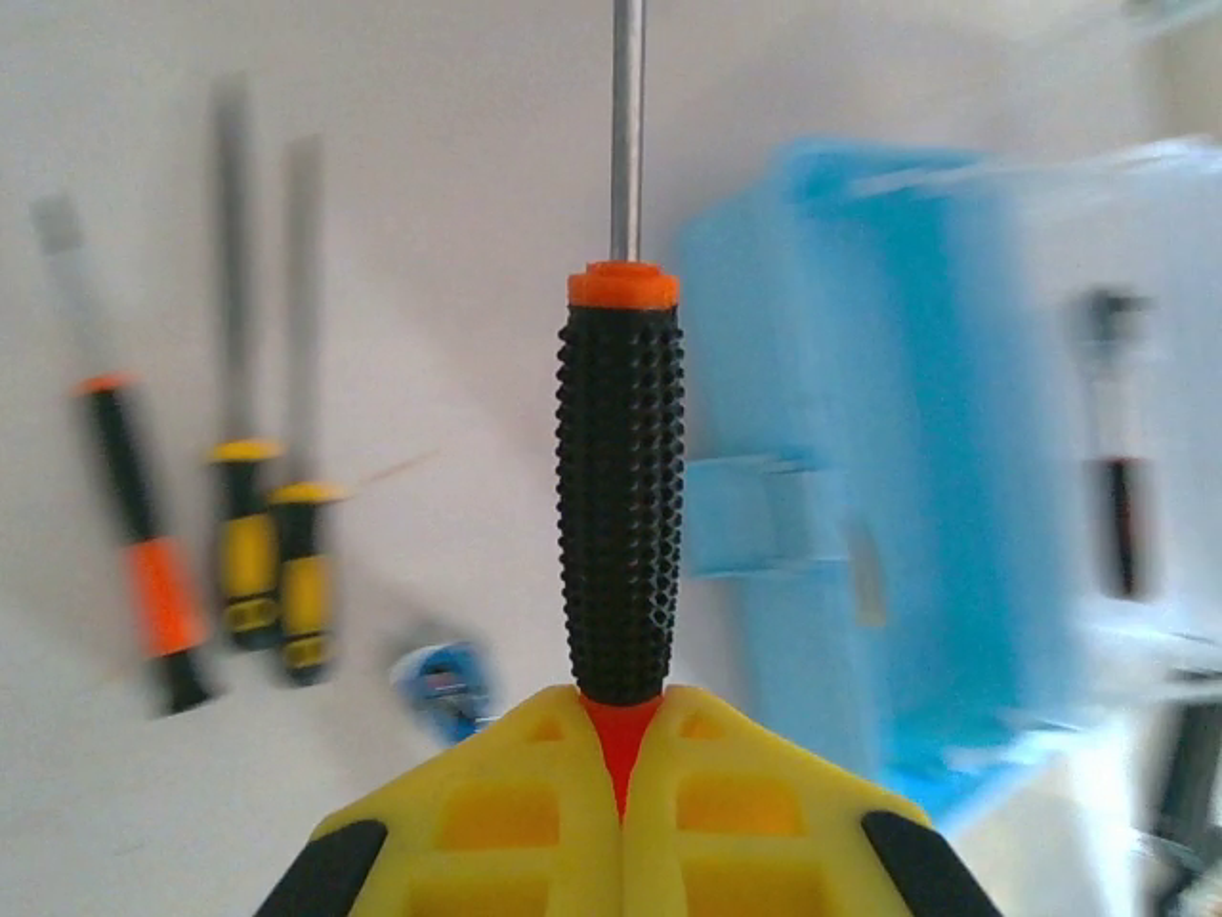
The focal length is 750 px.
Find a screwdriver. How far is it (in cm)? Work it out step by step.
Location: (167, 616)
Endpoints: (45, 198), (194, 706)
Apparent size = √((194 − 45)² + (706 − 198)²) = 529 px
True size ≈ 14.7 cm
Distance from the camera = focal length × true size / apparent size = 750 × 14.7 / 529 = 20.8 cm
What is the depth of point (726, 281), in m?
0.291
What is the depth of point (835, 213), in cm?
36.0
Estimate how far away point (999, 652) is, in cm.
36.6
